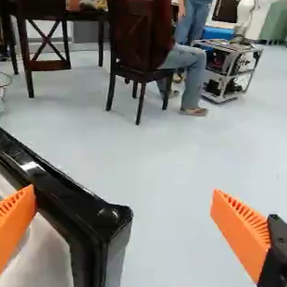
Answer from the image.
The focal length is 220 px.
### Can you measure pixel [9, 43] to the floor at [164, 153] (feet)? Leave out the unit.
7

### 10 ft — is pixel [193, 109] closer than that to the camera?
Yes

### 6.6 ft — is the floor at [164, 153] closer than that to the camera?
Yes

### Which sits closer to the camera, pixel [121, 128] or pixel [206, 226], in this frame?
pixel [206, 226]

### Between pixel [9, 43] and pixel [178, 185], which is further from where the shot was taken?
pixel [9, 43]

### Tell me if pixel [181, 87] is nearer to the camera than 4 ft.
No

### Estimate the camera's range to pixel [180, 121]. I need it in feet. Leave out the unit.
7

